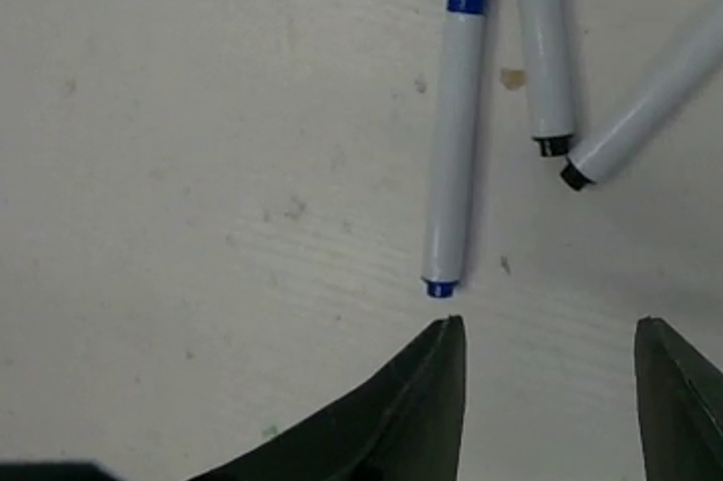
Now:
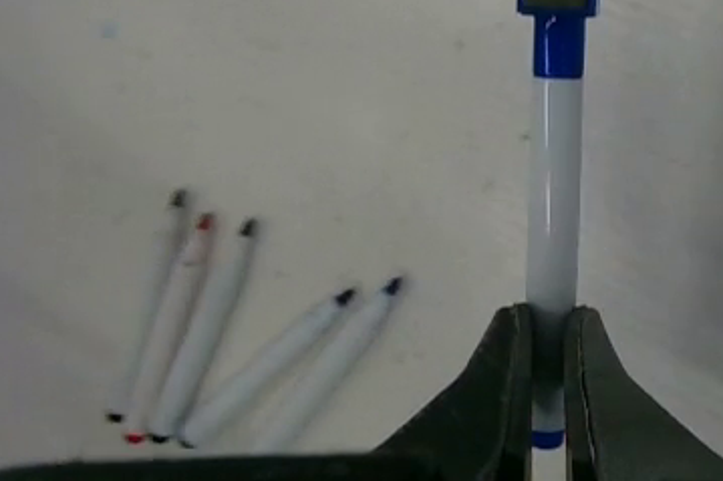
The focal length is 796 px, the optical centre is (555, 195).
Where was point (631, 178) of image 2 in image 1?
hidden
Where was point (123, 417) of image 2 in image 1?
out of view
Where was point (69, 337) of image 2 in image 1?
out of view
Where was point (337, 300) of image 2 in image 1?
out of view
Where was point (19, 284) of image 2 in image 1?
out of view
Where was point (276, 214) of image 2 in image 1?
out of view
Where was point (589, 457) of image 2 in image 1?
on the gripper
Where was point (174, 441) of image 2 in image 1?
out of view
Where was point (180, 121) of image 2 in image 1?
out of view
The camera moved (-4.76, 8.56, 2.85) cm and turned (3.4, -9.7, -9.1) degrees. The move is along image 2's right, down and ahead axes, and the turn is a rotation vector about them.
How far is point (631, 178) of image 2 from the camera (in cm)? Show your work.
Match in image 1: hidden, so can't triangulate
Depth by eye ≈ 19.8 cm
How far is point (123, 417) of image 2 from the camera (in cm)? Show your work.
Match in image 1: out of view, so can't triangulate
Depth by eye ≈ 27.7 cm
